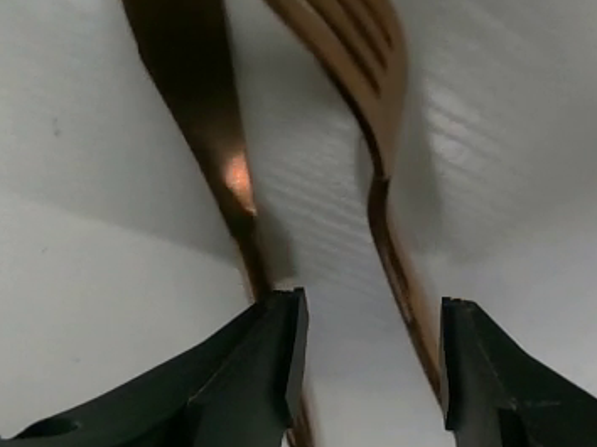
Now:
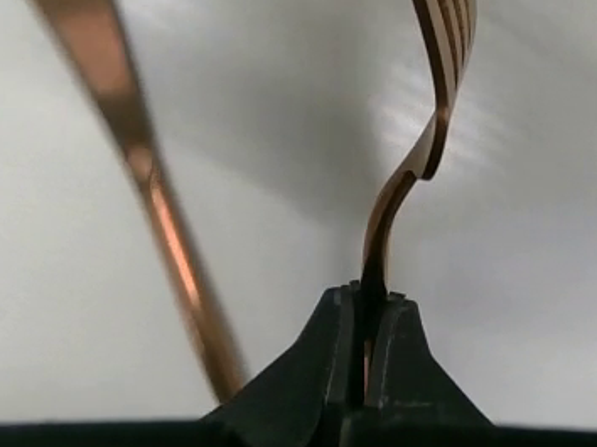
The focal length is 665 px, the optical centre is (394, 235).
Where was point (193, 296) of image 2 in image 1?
hidden
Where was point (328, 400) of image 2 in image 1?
on the gripper
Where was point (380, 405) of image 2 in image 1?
on the gripper
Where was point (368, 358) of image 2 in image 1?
on the gripper
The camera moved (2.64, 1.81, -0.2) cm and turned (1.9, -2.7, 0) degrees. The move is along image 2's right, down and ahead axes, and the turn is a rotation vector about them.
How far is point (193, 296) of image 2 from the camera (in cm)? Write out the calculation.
Same point in image 1: hidden, so can't triangulate
Depth: about 17.0 cm
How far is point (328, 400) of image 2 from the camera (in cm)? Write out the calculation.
Same point in image 1: it moves with the camera, so can't triangulate
Depth: about 8.8 cm
